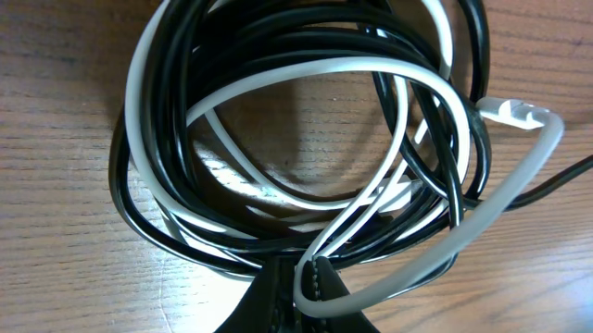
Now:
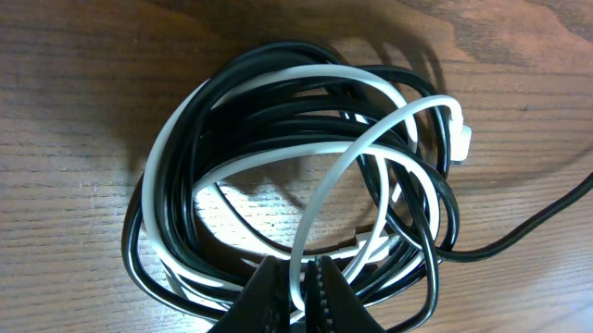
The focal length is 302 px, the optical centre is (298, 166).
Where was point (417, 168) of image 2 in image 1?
[456, 99]
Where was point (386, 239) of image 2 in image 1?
[407, 185]
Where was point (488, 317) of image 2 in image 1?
[496, 279]
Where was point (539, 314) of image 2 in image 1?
[546, 279]
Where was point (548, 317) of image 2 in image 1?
[553, 282]
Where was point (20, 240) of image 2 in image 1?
[0, 161]
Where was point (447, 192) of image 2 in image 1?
[480, 130]
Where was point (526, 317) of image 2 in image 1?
[533, 281]
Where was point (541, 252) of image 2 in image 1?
[561, 214]
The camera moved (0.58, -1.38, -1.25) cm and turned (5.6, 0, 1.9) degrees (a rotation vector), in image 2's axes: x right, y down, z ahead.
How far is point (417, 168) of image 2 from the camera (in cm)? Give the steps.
In image 1: (456, 99)
Lens distortion: small
With the camera's turn undone = (456, 99) rotated by (-5.6, 0, -1.9) degrees = (451, 124)
Disparity in y = 124 - 168 = -44 px
Pixels from centre = 124 - 166 = -42 px
Depth = (focal length · move down - pixels from centre · move ahead) / disparity = (302 · (-1.38) - (-42) · (-1.25)) / (-44) = (-416.76 - 52.5) / (-44) = -469.26 / (-44) = 10.7 cm
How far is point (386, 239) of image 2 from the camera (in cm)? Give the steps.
In image 1: (407, 185)
Lens distortion: small
With the camera's turn undone = (407, 185) rotated by (-5.6, 0, -1.9) degrees = (409, 211)
Disparity in y = 211 - 239 = -28 px
Pixels from centre = 211 - 166 = 45 px
Depth = (focal length · move down - pixels from centre · move ahead) / disparity = (302 · (-1.38) - 45 · (-1.25)) / (-28) = (-416.76 - (-56.25)) / (-28) = -360.51 / (-28) = 12.9 cm
